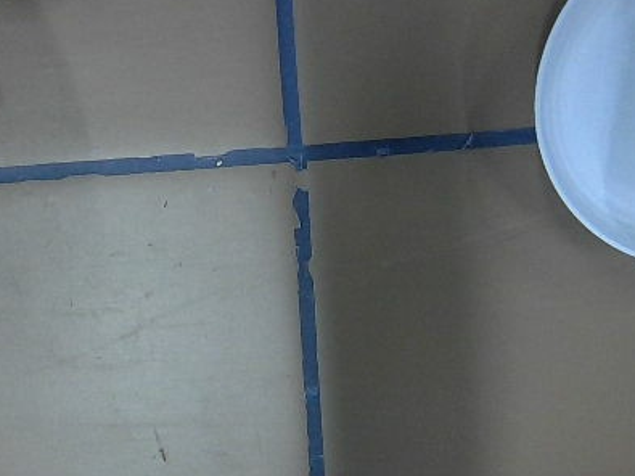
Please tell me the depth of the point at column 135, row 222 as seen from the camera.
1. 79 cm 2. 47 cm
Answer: 2
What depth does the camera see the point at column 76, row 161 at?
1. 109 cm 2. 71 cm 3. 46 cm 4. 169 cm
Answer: 3
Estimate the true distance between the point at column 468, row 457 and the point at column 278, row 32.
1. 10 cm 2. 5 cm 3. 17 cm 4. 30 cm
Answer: 4
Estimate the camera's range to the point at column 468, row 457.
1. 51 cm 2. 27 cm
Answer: 1
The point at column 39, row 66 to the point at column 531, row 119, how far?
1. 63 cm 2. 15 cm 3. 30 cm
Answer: 3
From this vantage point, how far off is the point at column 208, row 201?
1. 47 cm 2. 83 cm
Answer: 1
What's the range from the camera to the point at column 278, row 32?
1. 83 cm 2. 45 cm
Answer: 2
